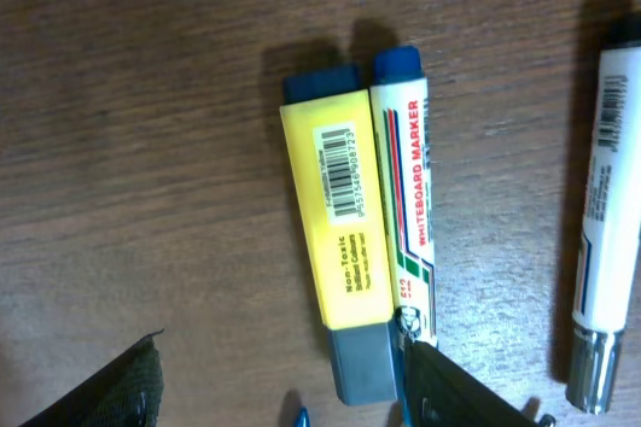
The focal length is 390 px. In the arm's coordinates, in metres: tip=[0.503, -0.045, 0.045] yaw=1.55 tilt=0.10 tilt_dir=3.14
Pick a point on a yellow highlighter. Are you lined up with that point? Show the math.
Yellow highlighter: at (343, 241)
Going straight down, the gripper lands at: (285, 264)
Gap right in the image ~ 0.018 m
Gap up in the image ~ 0.016 m
Image right, in the arm's axes = (cos(yaw), sin(yaw)) = (cos(1.55), sin(1.55)) = (0.021, 1.000)
Image up, in the arm's axes = (-sin(yaw), cos(yaw)) = (-1.000, 0.021)
Move = gap right * image right + gap up * image up = 0.018 * (0.021, 1.000) + 0.016 * (-1.000, 0.021) = (-0.016, 0.018) m
Target = tip + move = (0.503, -0.045) + (-0.016, 0.018) = (0.487, -0.027) m
Distance to move = sqrt((-0.016)**2 + 0.018**2) = 0.024 m
Lined up (within 0.02 m)? 0.024 >= 0.02, so no
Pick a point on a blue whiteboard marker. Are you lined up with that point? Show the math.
Blue whiteboard marker: at (403, 181)
Going straight down, the gripper lands at: (285, 264)
Gap right in the image ~ 0.034 m
Gap up in the image ~ 0.036 m
Image right, in the arm's axes = (cos(yaw), sin(yaw)) = (cos(1.55), sin(1.55)) = (0.021, 1.000)
Image up, in the arm's axes = (-sin(yaw), cos(yaw)) = (-1.000, 0.021)
Move = gap right * image right + gap up * image up = 0.034 * (0.021, 1.000) + 0.036 * (-1.000, 0.021) = (-0.035, 0.035) m
Target = tip + move = (0.503, -0.045) + (-0.035, 0.035) = (0.468, -0.010) m
Distance to move = sqrt((-0.035)**2 + 0.035**2) = 0.049 m
Lined up (within 0.02 m)? 0.049 >= 0.02, so no
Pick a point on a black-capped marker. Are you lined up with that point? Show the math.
Black-capped marker: at (610, 192)
Going straight down, the gripper lands at: (285, 264)
Gap right in the image ~ 0.100 m
Gap up in the image ~ 0.032 m
Image right, in the arm's axes = (cos(yaw), sin(yaw)) = (cos(1.55), sin(1.55)) = (0.021, 1.000)
Image up, in the arm's axes = (-sin(yaw), cos(yaw)) = (-1.000, 0.021)
Move = gap right * image right + gap up * image up = 0.100 * (0.021, 1.000) + 0.032 * (-1.000, 0.021) = (-0.030, 0.101) m
Target = tip + move = (0.503, -0.045) + (-0.030, 0.101) = (0.473, 0.056) m
Distance to move = sqrt((-0.030)**2 + 0.101**2) = 0.105 m
Lined up (within 0.02 m)? 0.105 >= 0.02, so no
